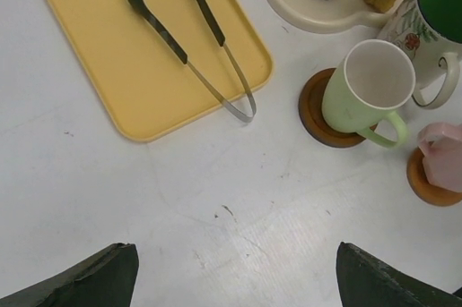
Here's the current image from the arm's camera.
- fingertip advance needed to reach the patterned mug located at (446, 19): 14.6 inches.
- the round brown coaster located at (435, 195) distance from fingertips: 17.3 inches.
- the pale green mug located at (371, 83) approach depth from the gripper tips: 12.9 inches.
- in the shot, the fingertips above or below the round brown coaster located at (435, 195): Below.
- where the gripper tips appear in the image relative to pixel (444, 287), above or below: Above.
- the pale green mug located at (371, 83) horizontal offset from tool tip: Right: 6.2 inches.
